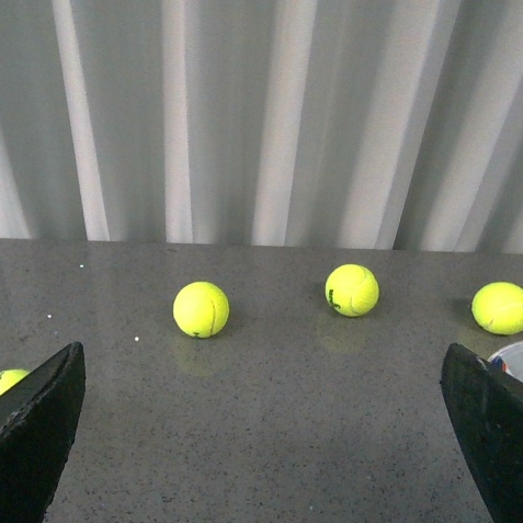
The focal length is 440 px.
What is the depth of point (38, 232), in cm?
75.0
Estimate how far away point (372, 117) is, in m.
0.648
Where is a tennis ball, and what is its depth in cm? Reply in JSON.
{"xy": [501, 306], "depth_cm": 53.5}
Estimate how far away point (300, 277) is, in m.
0.670
